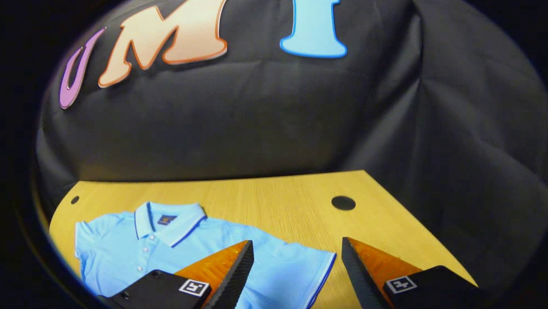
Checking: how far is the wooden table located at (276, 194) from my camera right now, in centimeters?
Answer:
37.4 centimeters
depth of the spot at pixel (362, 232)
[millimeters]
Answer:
256 millimeters
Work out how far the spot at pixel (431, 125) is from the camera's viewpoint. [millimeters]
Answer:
454 millimeters
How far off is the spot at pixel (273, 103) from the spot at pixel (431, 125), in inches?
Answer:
22.8 inches
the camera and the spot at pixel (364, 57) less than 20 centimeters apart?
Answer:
No
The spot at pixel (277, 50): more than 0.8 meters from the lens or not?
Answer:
No
